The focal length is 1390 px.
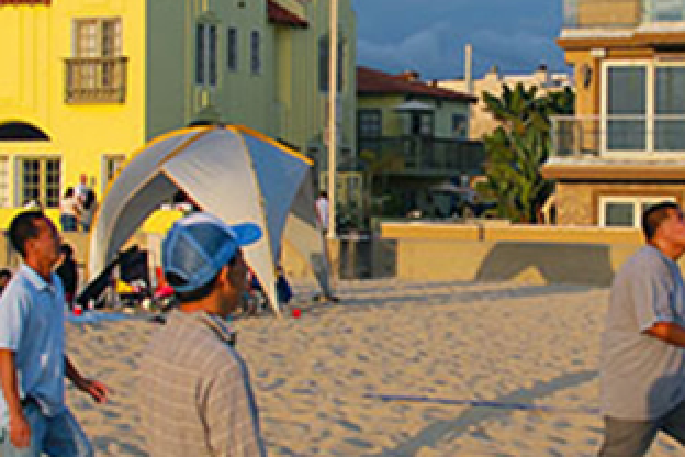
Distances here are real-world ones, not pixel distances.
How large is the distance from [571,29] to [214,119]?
12.3 metres

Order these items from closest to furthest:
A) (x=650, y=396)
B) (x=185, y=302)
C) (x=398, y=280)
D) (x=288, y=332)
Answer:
(x=185, y=302) → (x=650, y=396) → (x=288, y=332) → (x=398, y=280)

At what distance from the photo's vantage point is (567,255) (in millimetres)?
22697

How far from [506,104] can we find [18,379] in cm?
3298

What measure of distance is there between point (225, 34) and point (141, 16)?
319cm

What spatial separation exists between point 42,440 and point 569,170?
25.9 m

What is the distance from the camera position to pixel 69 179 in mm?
39098

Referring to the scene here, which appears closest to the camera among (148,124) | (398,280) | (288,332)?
(288,332)

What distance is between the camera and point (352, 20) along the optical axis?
155 feet

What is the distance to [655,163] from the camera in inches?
1213

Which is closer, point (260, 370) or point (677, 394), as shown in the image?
point (677, 394)

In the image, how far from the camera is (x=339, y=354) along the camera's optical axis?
13.8m

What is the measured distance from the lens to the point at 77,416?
1034 cm

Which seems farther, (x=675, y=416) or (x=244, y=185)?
(x=244, y=185)

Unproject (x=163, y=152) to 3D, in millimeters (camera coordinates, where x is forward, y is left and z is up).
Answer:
(17701, 2243, 957)

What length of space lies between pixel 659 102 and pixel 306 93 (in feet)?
49.9

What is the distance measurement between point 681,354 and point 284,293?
35.3 ft

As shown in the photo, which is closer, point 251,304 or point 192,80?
point 251,304

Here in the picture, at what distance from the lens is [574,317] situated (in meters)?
17.4

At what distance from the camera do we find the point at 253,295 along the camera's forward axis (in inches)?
692

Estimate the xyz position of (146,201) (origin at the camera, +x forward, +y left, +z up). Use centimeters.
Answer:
(1850, 257, 36)

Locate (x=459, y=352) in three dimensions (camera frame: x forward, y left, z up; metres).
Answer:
(13.91, -1.18, -1.24)

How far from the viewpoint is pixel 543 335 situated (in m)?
15.5
